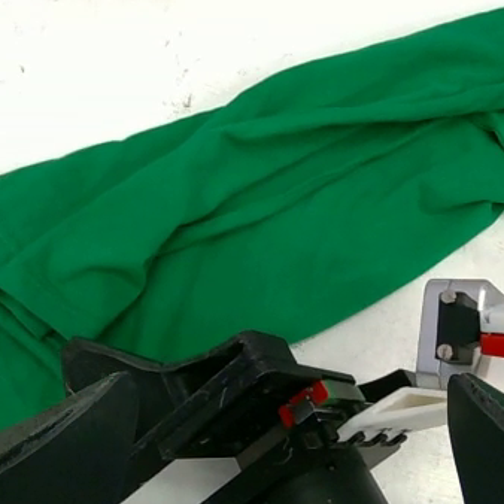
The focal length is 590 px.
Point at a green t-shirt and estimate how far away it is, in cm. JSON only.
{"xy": [272, 212], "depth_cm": 36.9}
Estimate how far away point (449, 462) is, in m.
0.377
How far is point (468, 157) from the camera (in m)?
0.433
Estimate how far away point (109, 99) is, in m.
0.352
